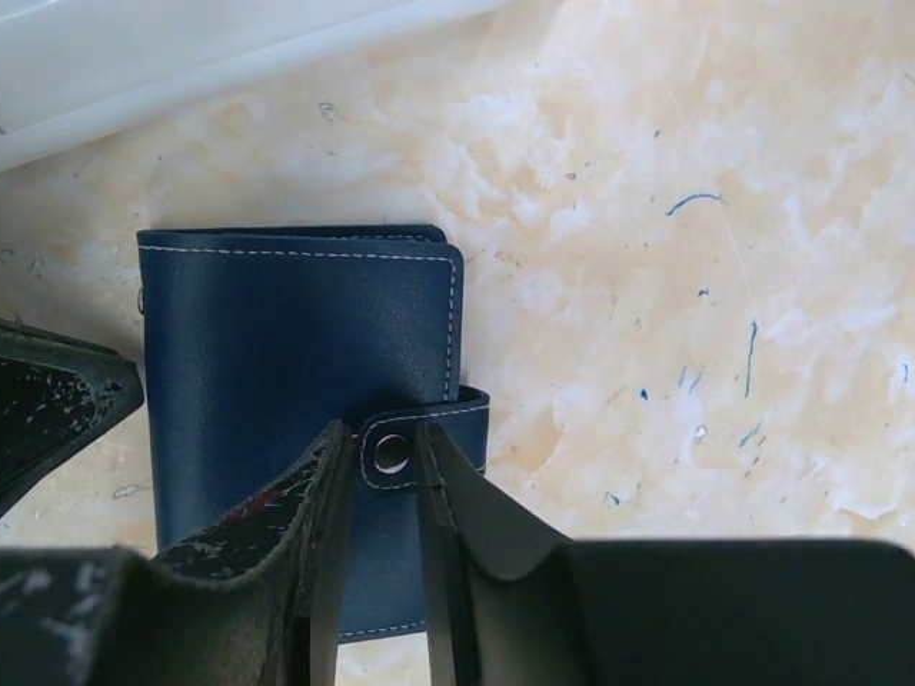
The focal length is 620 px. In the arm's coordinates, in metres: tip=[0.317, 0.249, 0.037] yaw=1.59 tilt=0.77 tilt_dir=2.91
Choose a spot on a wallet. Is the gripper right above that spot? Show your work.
Wallet: at (302, 317)
Where the gripper would land: (385, 432)
Offset right in the picture ≈ -0.019 m
Offset up in the picture ≈ 0.028 m
Picture right, in the arm's axes = (cos(yaw), sin(yaw)) = (cos(1.59), sin(1.59)) = (-0.019, 1.000)
Picture up, in the arm's axes = (-sin(yaw), cos(yaw)) = (-1.000, -0.019)
Move = offset right × picture right + offset up × picture up = -0.019 × (-0.019, 1.000) + 0.028 × (-1.000, -0.019) = (-0.028, -0.020) m
Target = tip + move = (0.317, 0.249) + (-0.028, -0.020) = (0.289, 0.229) m
Distance to move = √((-0.028)² + (-0.020)²) = 0.034 m
Lined up (within 0.02 m)? 0.034 ≥ 0.02, so no
